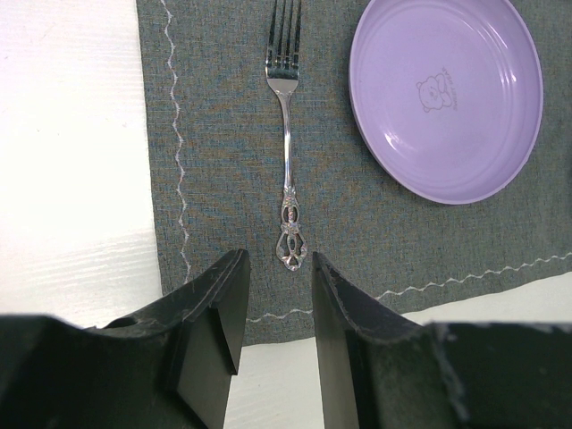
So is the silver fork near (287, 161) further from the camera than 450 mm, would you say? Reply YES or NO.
NO
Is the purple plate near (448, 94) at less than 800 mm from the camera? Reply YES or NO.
YES
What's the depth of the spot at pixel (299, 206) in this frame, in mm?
280 mm
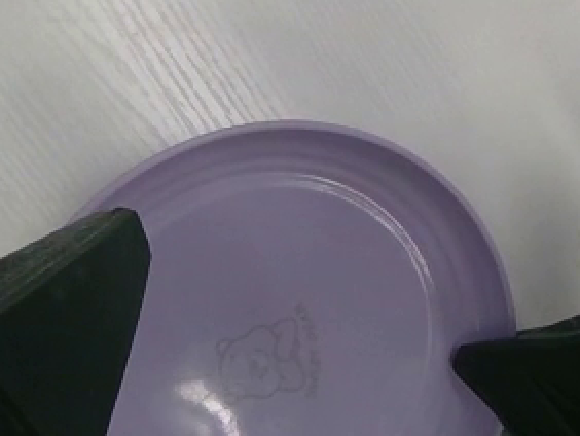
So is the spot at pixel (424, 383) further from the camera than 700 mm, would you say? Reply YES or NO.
NO
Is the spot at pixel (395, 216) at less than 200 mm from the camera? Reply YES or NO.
NO
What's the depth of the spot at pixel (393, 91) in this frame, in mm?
351 mm
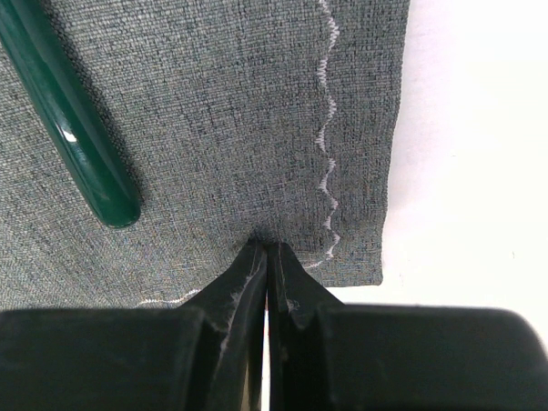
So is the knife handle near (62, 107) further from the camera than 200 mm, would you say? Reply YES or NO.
NO
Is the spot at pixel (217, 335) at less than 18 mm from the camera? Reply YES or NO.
NO
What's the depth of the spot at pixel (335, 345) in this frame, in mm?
31 mm
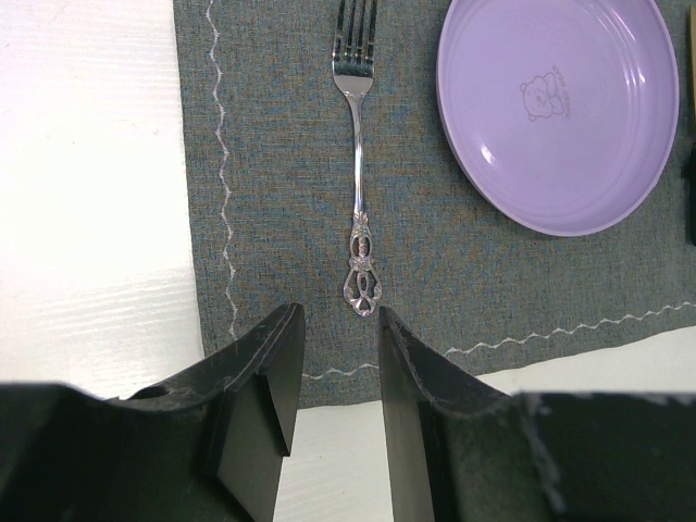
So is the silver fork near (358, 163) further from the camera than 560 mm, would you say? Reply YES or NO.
NO
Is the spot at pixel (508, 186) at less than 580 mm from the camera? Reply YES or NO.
YES
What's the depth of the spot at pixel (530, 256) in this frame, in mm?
310 mm
